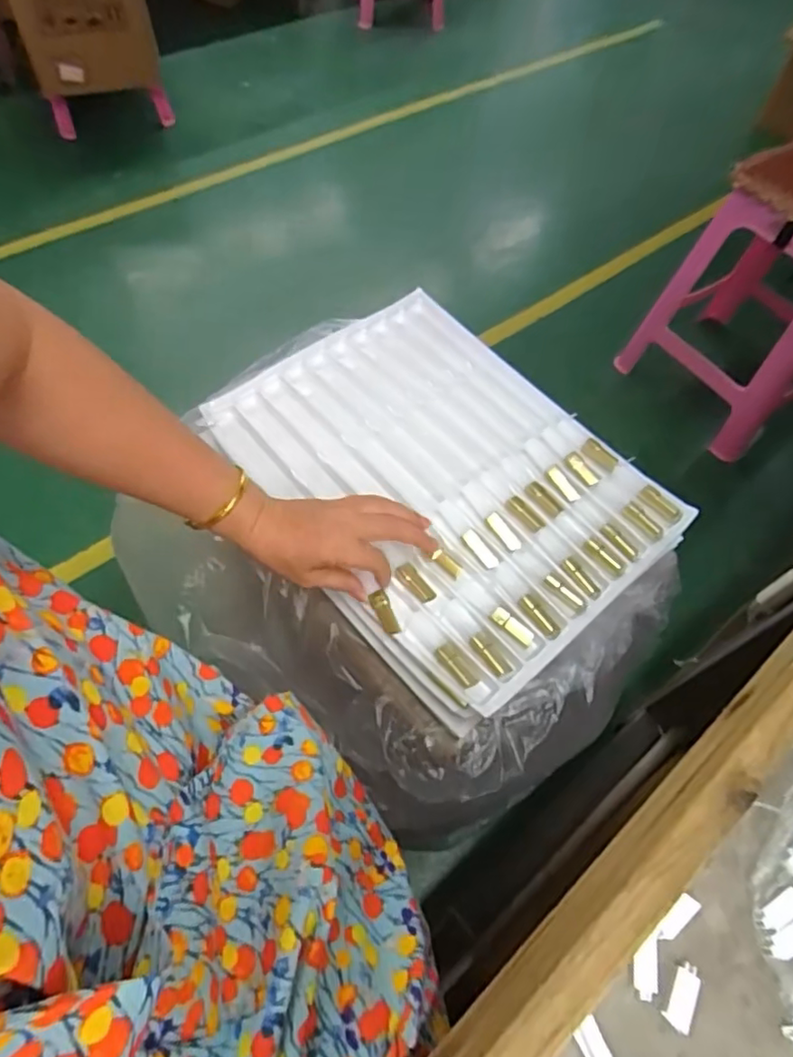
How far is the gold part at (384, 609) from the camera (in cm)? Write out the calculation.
Edge pixels: (374, 591), (396, 635)
Real size ~ 4.1 cm
Size in pixels = sqrt((396 - 374)**2 + (635 - 591)**2) = 49 px
Focal length ~ 590 px
Distance from the camera = focal length * real size / size in pixels = 590 * 4.1 / 49 = 49.4 cm
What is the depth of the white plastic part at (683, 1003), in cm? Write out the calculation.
Edge pixels: (695, 966), (675, 1031)
Real size ~ 2.9 cm
Size in pixels = sqrt((695 - 675)**2 + (1031 - 966)**2) = 68 px
Distance from the camera = focal length * real size / size in pixels = 590 * 2.9 / 68 = 25.2 cm
